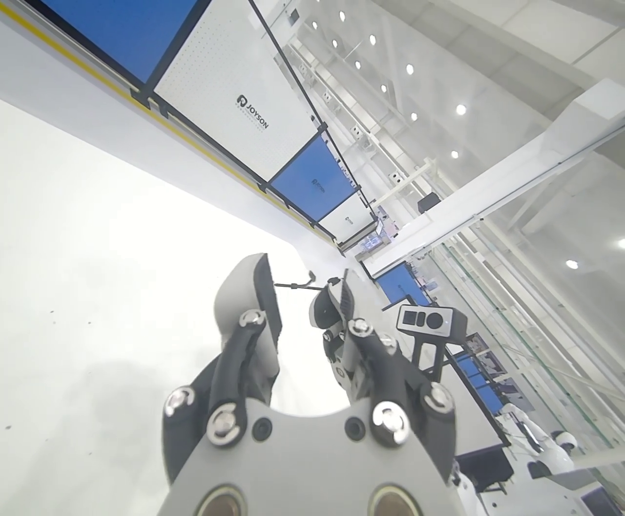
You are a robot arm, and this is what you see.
What's the depth to the spot at (x=397, y=158)?
A) 10.6 metres B) 5.3 metres C) 21.6 metres
-> B
The spot at (x=225, y=61) and the spot at (x=546, y=388): which of them is farther from the lens?
A) the spot at (x=225, y=61) B) the spot at (x=546, y=388)
-> B
Find the depth of the spot at (x=466, y=296).
A) 2.9 metres B) 5.0 metres
-> B
the spot at (x=296, y=403) further from lens than the spot at (x=513, y=324)
A) Yes B) No
-> B
What's the range from the camera to the spot at (x=141, y=96)?
A) 1.6 metres B) 1.1 metres C) 2.2 metres D) 3.1 metres
-> A
What distance is there between the spot at (x=225, y=61) and the spot at (x=546, y=388)?
A) 14.5 metres B) 6.9 metres
-> B
What distance is there between the spot at (x=513, y=324) and the spot at (x=466, y=296)?
A) 0.6 metres B) 1.8 metres C) 1.0 metres D) 0.3 metres
-> C
